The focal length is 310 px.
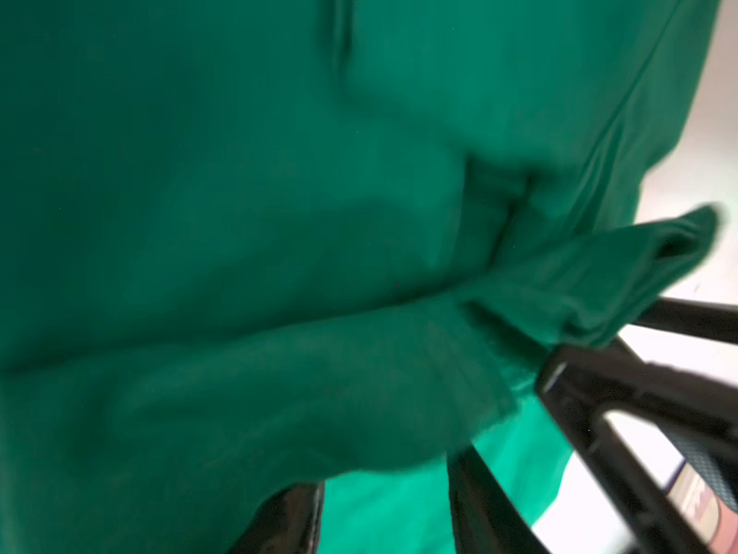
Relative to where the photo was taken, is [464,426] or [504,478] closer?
[464,426]

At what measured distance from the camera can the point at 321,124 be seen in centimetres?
7.1

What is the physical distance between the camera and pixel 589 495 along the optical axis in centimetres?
25.4

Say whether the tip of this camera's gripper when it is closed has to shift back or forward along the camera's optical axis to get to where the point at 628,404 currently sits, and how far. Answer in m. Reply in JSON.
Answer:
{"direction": "back", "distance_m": 0.023}

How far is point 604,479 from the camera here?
0.072 m

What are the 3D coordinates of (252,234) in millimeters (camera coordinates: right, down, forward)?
(-29, -10, 78)

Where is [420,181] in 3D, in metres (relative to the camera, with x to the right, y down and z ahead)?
(0.014, -0.024, 0.082)

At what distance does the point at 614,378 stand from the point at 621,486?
0.023m

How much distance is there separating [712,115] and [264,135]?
9.15 inches

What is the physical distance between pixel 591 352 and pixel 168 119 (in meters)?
0.109

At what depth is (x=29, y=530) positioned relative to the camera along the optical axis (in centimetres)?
7.9

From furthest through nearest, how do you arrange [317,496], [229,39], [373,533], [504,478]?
[504,478], [373,533], [317,496], [229,39]

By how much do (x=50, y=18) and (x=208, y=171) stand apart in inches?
1.26

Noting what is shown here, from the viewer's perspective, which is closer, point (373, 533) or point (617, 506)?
point (617, 506)

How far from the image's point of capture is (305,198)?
7.8cm

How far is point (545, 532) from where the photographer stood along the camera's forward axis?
0.785 feet

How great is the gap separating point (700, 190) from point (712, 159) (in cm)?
1.7

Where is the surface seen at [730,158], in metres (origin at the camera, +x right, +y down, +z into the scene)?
(0.224, -0.069, 0.178)

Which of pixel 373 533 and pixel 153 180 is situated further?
pixel 373 533

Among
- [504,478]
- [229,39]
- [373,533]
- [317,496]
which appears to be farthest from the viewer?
[504,478]

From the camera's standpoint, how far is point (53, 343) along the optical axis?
0.074m

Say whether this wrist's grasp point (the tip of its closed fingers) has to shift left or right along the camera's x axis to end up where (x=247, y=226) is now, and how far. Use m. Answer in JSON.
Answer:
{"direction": "left", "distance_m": 0.034}

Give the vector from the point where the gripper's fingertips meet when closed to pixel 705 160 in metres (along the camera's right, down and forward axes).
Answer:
(0.191, -0.113, 0.073)

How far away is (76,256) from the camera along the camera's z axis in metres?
0.069

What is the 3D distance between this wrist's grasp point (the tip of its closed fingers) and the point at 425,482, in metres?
0.053

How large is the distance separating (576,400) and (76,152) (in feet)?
0.398

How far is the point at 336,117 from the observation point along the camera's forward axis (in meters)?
0.071
